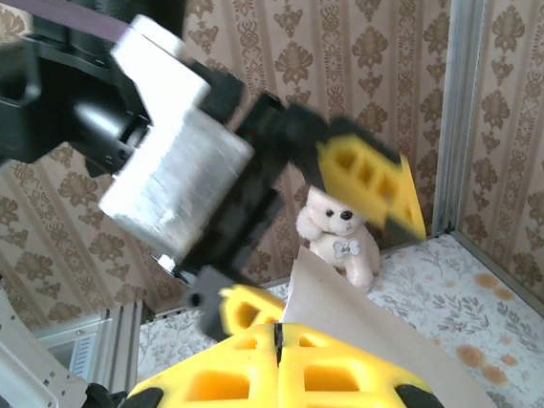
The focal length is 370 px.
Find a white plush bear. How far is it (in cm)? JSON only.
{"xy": [342, 234], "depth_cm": 70.3}
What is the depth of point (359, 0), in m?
0.620
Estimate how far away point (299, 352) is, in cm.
7.5
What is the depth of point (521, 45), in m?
0.589
